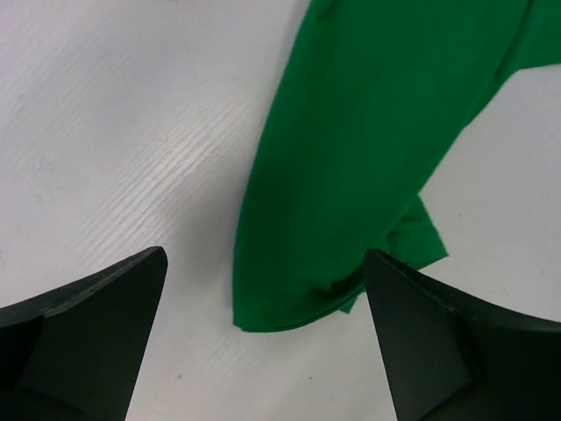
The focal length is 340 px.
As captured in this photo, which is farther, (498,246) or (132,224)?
(498,246)

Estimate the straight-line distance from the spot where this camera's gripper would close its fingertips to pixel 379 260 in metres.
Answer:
0.048

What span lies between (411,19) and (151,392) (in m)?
0.298

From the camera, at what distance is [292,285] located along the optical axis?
22.3cm

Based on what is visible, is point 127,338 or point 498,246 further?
point 498,246

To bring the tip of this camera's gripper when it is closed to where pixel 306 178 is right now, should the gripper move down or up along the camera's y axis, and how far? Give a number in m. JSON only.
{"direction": "up", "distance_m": 0.041}

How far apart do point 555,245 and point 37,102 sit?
378mm

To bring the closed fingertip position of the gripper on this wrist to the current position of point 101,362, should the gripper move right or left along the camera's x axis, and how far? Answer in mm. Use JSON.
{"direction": "left", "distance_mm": 45}

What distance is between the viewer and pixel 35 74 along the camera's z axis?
198mm

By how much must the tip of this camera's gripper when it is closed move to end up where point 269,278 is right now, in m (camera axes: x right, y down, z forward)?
(0.001, 0.023, 0.072)

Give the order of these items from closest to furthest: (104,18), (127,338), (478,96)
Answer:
(127,338) → (104,18) → (478,96)

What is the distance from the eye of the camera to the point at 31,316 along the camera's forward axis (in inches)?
2.97

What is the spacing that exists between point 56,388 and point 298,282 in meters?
0.159

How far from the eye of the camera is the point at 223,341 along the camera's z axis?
0.769 feet

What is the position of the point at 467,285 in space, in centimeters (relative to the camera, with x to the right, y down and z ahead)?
(14.5, 5.3, 25.9)

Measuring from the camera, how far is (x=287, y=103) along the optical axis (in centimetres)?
21.6

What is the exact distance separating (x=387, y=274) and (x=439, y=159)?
147 millimetres

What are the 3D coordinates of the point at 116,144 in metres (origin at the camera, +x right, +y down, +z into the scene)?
(-0.099, -0.044, 0.209)

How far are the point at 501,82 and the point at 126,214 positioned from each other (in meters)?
0.266

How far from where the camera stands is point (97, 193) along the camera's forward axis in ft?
0.693

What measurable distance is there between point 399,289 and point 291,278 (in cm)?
11.9

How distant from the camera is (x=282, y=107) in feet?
0.711

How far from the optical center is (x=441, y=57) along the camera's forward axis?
0.220m

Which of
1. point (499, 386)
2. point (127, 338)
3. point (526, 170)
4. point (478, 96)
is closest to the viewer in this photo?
point (499, 386)

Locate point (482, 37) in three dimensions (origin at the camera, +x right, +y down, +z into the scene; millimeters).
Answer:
(137, -119, 225)

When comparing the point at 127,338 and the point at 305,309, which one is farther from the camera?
the point at 305,309

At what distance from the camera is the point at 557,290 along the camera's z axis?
27.1 cm
